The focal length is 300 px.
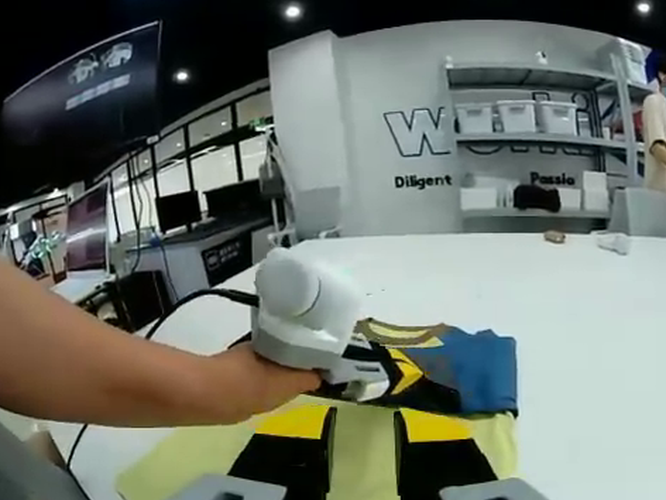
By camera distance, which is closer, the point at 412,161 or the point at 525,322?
the point at 525,322

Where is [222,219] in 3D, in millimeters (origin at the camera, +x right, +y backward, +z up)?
(-1232, -3153, 351)

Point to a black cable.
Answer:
(205, 293)

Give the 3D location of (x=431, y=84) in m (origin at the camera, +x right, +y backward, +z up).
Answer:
(0.866, -2.332, 1.547)

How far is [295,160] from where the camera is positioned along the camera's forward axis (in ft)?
8.908

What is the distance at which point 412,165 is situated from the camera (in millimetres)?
2596

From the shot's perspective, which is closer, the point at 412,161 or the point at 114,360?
the point at 114,360

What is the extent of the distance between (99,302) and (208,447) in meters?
4.177

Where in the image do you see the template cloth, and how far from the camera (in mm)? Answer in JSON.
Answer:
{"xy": [194, 462], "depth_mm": 221}

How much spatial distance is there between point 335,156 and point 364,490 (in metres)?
2.601

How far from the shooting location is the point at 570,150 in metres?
1.950

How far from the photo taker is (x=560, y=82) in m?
1.647

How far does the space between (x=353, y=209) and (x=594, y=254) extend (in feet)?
7.336

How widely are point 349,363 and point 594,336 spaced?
37.9 cm

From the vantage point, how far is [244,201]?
137.94 inches

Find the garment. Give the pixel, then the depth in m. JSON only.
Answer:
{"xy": [462, 365], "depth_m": 0.315}

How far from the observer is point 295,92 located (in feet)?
8.435

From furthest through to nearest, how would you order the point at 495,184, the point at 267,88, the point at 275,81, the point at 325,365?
the point at 267,88, the point at 275,81, the point at 495,184, the point at 325,365

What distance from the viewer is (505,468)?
6.53 inches

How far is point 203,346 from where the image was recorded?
1.566 ft
